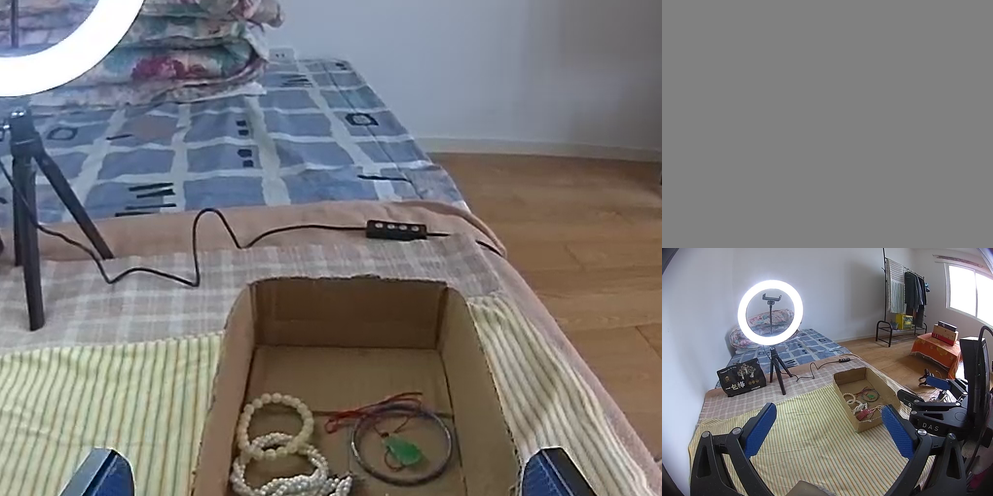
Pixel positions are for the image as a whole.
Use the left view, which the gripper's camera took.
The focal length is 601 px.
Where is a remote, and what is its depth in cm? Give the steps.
Pixel: (397, 230)
Edge pixels: (364, 229), (430, 234)
Apparent size = sqrt((430 - 364)^2 + (234 - 229)^2) = 66 px
True size: about 7.5 cm
Distance = focal length * true size / apparent size = 601 * 7.5 / 66 = 68.3 cm
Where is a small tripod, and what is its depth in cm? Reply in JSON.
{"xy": [28, 201], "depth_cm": 50.7}
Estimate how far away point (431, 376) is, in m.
0.46
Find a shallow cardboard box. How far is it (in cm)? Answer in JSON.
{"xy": [495, 416], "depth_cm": 35.7}
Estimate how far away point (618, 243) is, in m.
1.41
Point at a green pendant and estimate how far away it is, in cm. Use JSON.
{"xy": [405, 454], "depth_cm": 39.4}
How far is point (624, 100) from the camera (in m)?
1.84
